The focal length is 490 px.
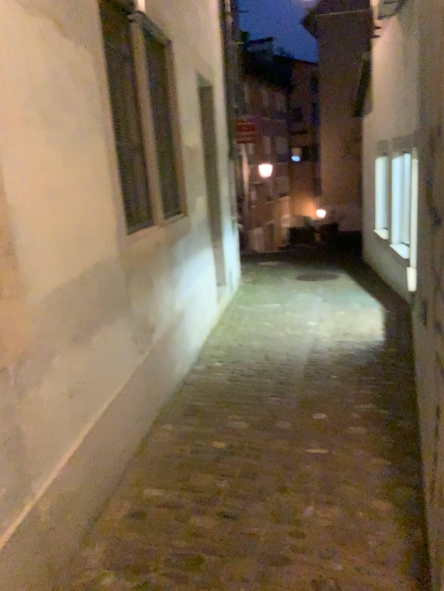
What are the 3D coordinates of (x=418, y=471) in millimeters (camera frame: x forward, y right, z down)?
(2129, 852, 786)

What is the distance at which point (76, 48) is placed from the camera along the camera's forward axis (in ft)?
6.72

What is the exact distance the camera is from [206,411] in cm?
294

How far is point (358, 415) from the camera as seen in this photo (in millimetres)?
2725

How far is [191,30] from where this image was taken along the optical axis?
4.70m

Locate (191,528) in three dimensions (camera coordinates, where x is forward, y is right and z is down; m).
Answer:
(1.86, -0.11, 0.90)

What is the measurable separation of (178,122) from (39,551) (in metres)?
3.48

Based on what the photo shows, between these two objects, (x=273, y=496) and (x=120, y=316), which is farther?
(x=120, y=316)

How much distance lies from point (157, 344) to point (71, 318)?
1.23 m

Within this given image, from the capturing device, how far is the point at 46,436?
1.63 meters

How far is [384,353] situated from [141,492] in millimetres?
2274

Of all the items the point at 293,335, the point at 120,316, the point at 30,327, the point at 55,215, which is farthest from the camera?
the point at 293,335

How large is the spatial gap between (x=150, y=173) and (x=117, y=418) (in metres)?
1.64

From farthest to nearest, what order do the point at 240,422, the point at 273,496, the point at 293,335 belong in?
the point at 293,335, the point at 240,422, the point at 273,496

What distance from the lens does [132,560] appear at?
1.71 m

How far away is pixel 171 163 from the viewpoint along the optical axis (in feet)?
13.0

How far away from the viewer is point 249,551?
1733 millimetres

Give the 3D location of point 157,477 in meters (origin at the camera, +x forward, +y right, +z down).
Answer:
(2.22, -0.29, 0.85)

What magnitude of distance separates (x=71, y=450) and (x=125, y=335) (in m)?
0.79

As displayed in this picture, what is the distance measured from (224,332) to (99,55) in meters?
2.76

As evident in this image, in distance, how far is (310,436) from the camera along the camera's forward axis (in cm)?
254

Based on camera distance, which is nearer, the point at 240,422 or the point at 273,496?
the point at 273,496
